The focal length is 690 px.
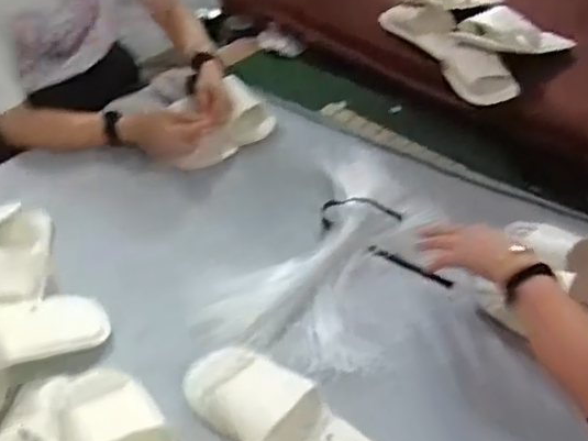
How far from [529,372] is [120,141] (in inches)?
26.78

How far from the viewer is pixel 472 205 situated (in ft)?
3.595

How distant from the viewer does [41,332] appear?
82.4cm

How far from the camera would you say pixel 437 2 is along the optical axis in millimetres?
1134

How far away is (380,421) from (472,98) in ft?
1.651

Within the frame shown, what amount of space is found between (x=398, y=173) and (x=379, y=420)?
0.441m

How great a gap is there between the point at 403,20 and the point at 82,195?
601mm

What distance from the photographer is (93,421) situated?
0.759m

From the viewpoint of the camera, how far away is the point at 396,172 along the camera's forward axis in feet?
3.657

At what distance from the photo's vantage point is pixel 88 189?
3.550ft

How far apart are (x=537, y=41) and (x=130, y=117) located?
2.174ft

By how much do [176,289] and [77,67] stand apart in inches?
17.08

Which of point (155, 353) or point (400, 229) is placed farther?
point (155, 353)

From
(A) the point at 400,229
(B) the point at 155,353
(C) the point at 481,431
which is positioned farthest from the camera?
(B) the point at 155,353

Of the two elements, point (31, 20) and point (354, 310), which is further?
point (31, 20)

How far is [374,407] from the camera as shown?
81.6 cm

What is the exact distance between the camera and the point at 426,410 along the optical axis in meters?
0.819

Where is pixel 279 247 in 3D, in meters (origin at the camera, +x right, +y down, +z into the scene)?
(-0.022, 0.043, 1.086)

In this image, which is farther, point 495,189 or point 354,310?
point 495,189

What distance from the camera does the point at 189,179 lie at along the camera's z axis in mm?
1089

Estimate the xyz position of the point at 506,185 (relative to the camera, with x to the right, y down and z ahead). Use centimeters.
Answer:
(32.6, -5.4, 103.8)

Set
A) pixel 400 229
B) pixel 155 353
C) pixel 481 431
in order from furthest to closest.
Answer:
1. pixel 155 353
2. pixel 400 229
3. pixel 481 431

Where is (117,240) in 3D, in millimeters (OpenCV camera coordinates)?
(-279, 31, 1095)
